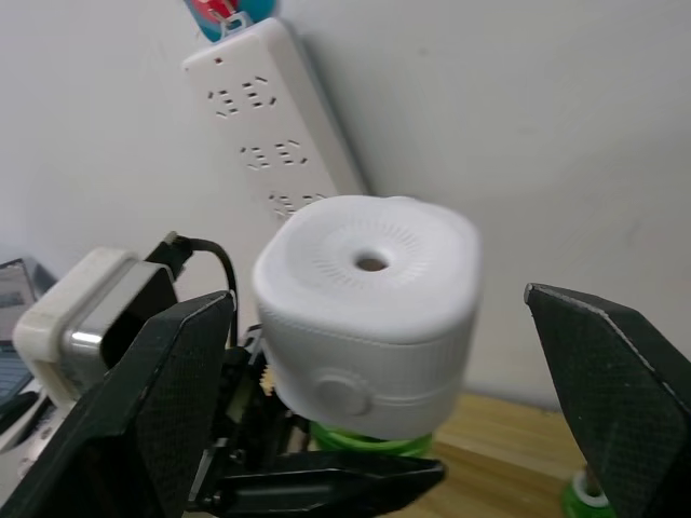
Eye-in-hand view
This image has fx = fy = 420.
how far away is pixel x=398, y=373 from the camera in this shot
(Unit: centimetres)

Around 9.2 centimetres

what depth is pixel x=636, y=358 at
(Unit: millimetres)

Around 67 millimetres

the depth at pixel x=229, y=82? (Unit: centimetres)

Around 24.6 centimetres

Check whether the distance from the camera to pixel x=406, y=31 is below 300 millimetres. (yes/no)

Yes

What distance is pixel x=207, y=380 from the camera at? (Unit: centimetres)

Around 8.5 centimetres

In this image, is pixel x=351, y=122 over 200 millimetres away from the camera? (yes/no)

Yes

